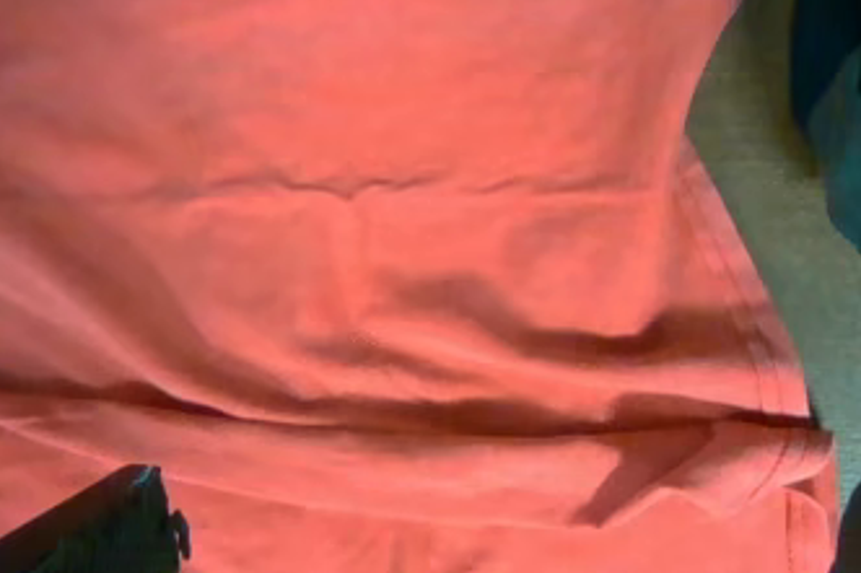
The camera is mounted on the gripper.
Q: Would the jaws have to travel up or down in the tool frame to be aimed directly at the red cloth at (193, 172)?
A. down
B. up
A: A
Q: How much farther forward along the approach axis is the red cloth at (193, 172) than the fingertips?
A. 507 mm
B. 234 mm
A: B
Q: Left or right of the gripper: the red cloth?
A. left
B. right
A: A
